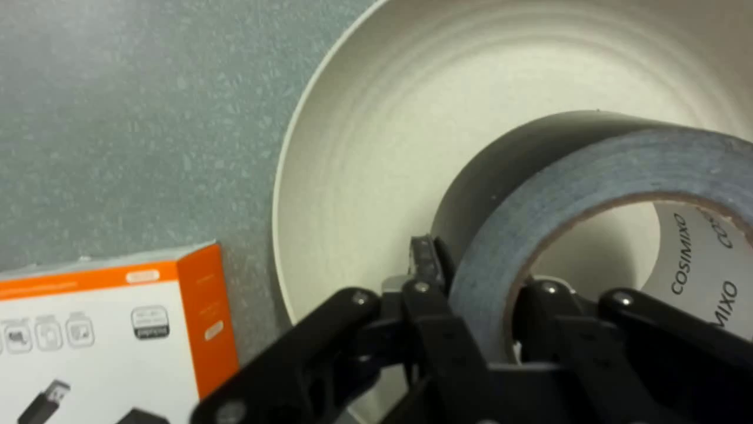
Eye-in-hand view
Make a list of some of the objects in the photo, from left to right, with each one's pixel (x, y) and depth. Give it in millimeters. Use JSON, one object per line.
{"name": "orange and white box", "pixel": [145, 337], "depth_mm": 215}
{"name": "white plate", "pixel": [375, 141], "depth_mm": 224}

